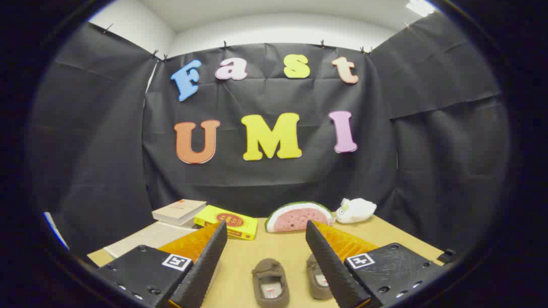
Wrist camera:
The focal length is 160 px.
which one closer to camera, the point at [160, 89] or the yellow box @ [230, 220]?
the yellow box @ [230, 220]
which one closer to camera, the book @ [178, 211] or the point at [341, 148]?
the book @ [178, 211]
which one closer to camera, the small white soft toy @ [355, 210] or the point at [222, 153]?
the small white soft toy @ [355, 210]
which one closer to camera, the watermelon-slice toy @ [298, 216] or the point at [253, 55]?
the watermelon-slice toy @ [298, 216]
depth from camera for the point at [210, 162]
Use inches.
38.4 in
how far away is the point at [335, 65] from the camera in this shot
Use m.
1.001 m
